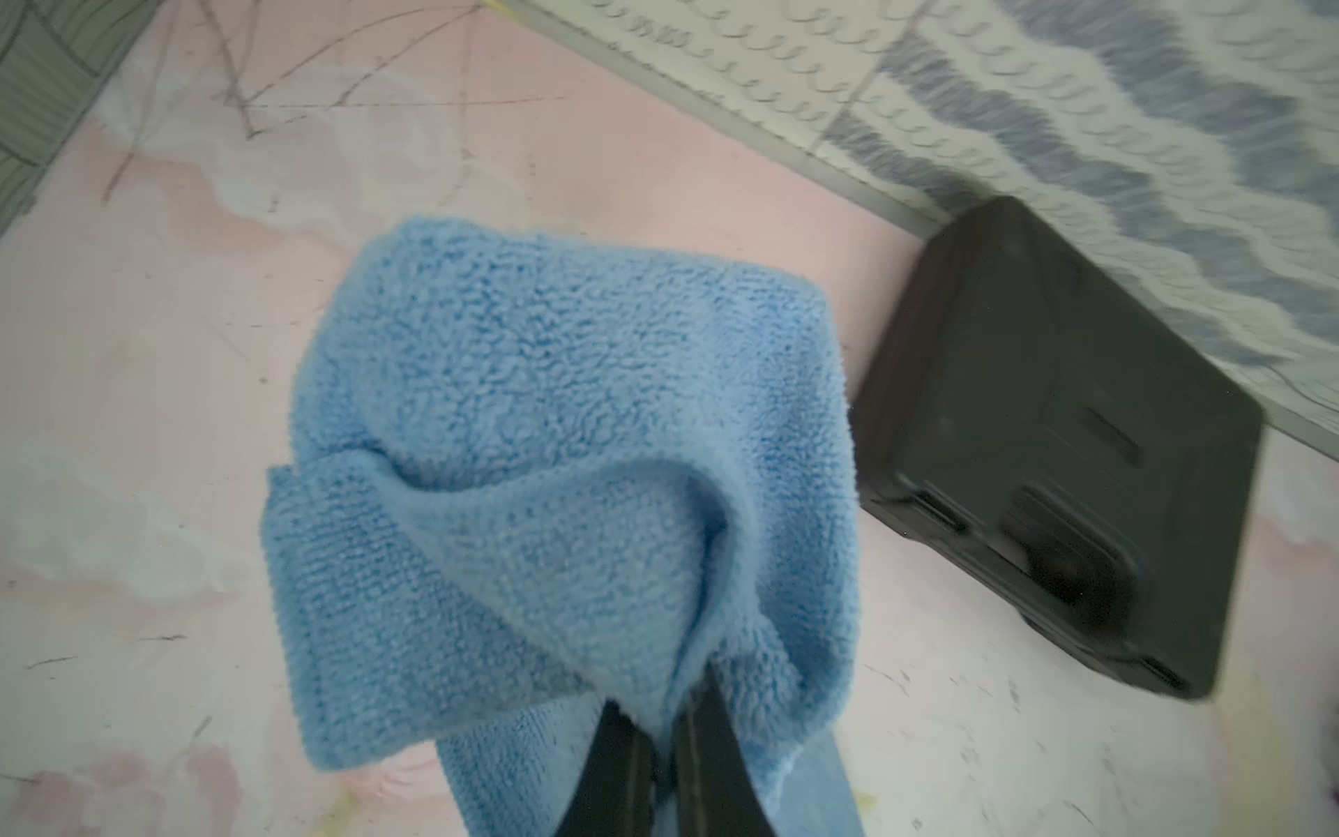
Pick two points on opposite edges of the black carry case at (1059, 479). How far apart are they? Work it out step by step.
Actual size ≈ 19.2 cm
Edge pixels: (986, 584), (1167, 328)
Apparent size = √((1167 - 986)² + (584 - 328)²) = 314 px
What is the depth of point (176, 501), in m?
0.217
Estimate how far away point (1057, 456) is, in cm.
25.5
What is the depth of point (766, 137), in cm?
33.3
